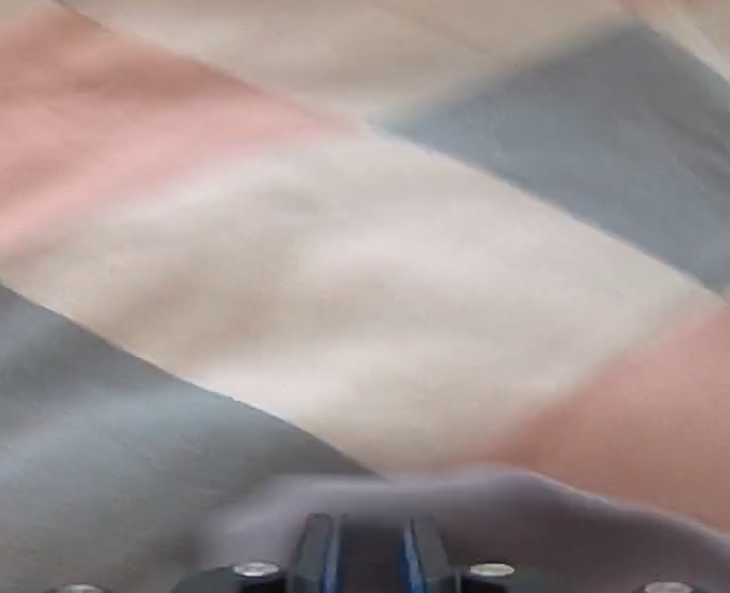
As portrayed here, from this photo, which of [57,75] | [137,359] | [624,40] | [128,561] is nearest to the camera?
[128,561]

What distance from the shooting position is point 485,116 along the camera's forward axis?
0.971ft

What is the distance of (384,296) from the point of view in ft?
0.78

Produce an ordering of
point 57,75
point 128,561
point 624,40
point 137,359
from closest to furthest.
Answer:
1. point 128,561
2. point 137,359
3. point 57,75
4. point 624,40

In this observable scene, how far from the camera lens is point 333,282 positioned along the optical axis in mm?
238

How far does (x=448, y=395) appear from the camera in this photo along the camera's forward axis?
219 mm

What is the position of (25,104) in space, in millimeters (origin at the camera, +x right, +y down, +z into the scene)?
(-124, -72, 273)

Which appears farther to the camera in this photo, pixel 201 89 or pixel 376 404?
pixel 201 89

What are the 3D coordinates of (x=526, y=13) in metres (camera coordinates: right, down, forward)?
(0.068, -0.120, 0.323)

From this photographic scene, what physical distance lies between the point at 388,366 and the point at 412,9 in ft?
0.55

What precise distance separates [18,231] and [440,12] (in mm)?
187

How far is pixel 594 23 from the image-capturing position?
327mm

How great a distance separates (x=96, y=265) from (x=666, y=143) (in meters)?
0.22

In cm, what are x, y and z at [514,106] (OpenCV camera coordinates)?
(5.7, -7.3, 30.1)

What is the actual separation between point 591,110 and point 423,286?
4.73 inches

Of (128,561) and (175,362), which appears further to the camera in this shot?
(175,362)

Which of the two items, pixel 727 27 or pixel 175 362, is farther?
pixel 727 27

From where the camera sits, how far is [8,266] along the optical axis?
8.89 inches

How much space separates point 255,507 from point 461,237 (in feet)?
0.37

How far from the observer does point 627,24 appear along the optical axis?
0.33m

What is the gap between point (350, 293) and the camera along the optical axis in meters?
0.24

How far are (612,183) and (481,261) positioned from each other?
7.4cm

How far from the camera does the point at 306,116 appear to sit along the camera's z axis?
0.937 feet
